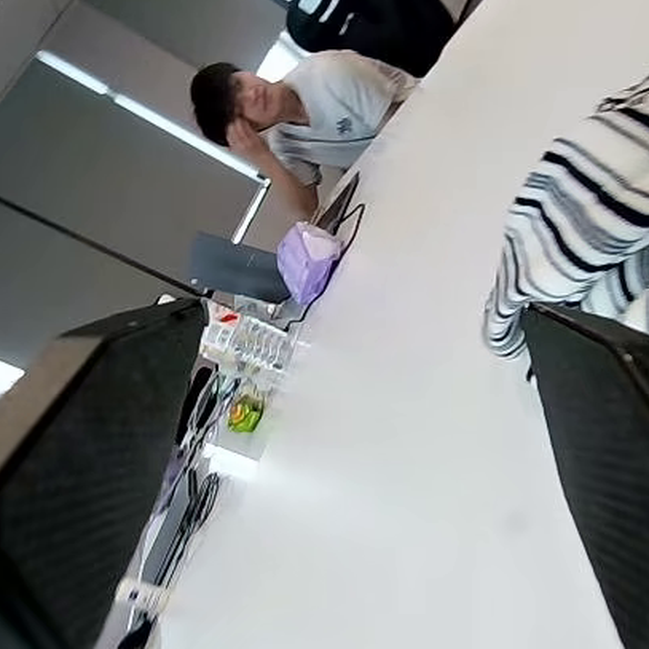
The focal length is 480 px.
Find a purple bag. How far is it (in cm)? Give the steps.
Pixel: (308, 251)
Opposite edges: (290, 290), (320, 230)
Size in the image = √((320 − 290)² + (290 − 230)²) = 67 px
Real size ≈ 11.6 cm
Distance from the camera = focal length × real size ÷ size in the image = 480 × 11.6 ÷ 67 = 83.1 cm
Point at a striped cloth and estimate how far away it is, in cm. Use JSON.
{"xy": [638, 206], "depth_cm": 16.4}
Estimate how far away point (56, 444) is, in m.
0.06
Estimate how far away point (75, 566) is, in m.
0.06
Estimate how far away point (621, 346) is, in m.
0.07
